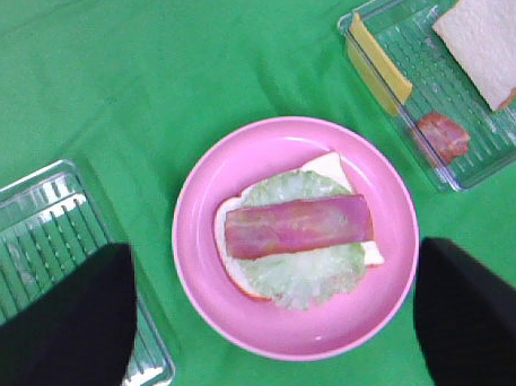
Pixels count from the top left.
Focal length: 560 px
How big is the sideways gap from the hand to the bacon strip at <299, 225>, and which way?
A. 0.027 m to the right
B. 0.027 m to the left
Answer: A
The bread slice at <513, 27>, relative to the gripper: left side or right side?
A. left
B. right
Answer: B
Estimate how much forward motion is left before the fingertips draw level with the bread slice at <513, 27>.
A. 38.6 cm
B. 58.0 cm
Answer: A
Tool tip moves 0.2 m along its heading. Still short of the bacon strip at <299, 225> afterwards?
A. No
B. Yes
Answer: B
